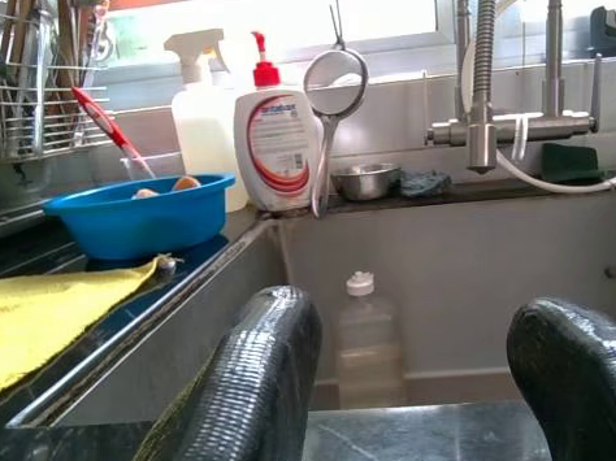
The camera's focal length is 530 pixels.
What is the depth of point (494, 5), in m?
0.395
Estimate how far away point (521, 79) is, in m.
0.577
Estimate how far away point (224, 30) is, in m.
0.559
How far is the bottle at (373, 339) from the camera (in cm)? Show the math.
Actual span ≈ 6.6 cm
Edge pixels: (337, 342), (398, 337)
Apparent span = √((398 − 337)² + (342 − 337)²) = 61 px
Depth = focal length × actual span / apparent span = 530 × 6.6 / 61 = 57.3 cm
